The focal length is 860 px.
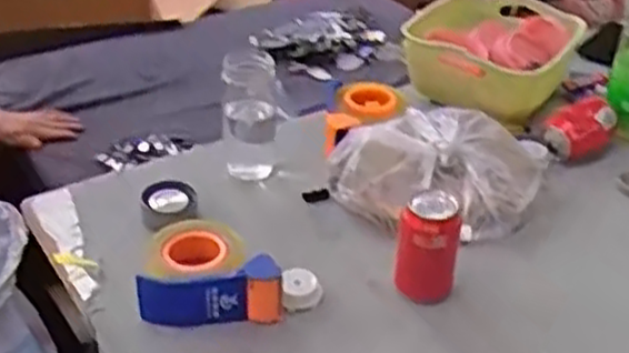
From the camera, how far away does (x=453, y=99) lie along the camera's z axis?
1.19 m

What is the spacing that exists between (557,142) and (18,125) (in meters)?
0.92

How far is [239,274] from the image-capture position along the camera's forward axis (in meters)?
0.86

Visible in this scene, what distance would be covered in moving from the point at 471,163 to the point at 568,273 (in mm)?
172

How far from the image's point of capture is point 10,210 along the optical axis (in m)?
1.31

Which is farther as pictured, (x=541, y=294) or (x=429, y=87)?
(x=429, y=87)

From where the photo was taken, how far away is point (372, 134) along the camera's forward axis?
1.04 meters

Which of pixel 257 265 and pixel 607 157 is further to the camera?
pixel 607 157

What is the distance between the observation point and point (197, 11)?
182.6cm

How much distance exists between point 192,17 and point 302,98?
1.572 feet

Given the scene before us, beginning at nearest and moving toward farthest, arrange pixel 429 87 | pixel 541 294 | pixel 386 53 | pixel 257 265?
pixel 257 265, pixel 541 294, pixel 429 87, pixel 386 53

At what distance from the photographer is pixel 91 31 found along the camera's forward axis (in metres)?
2.00

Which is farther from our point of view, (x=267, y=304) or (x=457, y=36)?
(x=457, y=36)

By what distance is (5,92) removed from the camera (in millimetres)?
1448

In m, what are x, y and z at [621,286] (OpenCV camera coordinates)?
(0.346, 0.125, 0.963)

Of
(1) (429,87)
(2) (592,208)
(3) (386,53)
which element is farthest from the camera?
(3) (386,53)

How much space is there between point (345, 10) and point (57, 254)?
964 millimetres

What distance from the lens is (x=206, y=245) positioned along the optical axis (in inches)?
36.51

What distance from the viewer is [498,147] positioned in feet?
3.44

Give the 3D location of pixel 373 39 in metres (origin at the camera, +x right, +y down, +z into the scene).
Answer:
(0.120, -0.276, 1.738)

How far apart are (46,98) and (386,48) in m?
0.67

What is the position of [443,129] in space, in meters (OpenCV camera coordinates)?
(0.156, -0.057, 1.033)

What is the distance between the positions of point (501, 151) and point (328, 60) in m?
0.67
